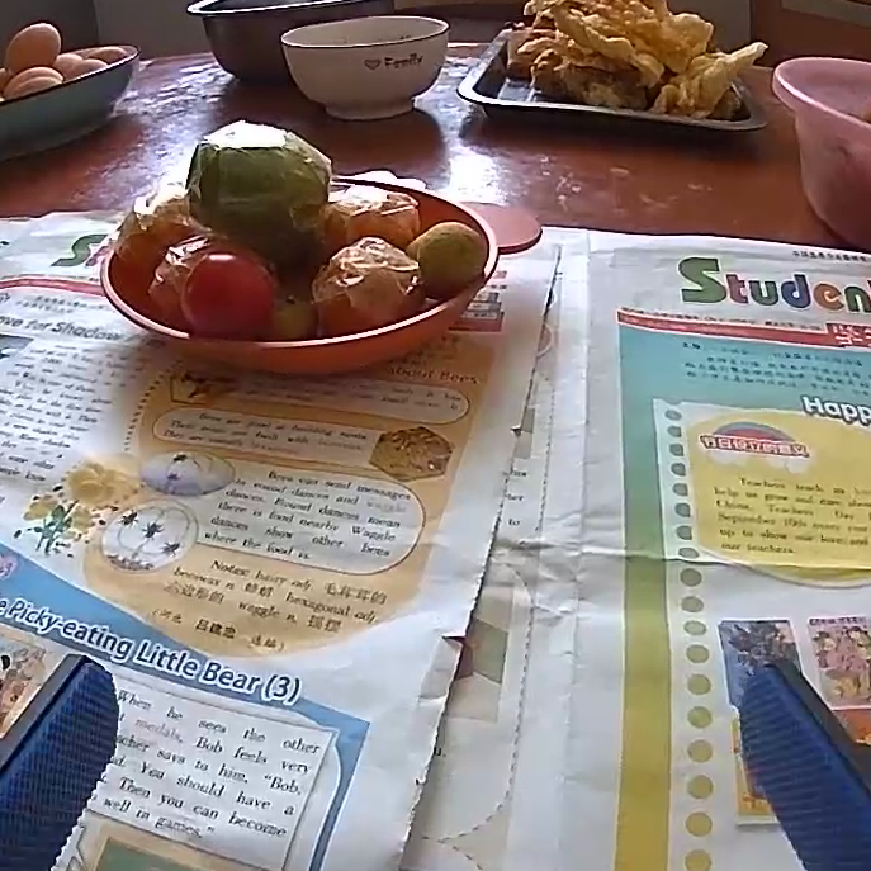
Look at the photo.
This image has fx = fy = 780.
After turning the image a quarter turn clockwise, would the red tomato at (228, 289) sit below or above the green fruit at (453, 255)? Answer in JSON.
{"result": "above"}

Which way should the wrist camera pan, left or right, to bring the red tomato at (228, 289) to the middle of the image? Answer in JSON.
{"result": "left"}

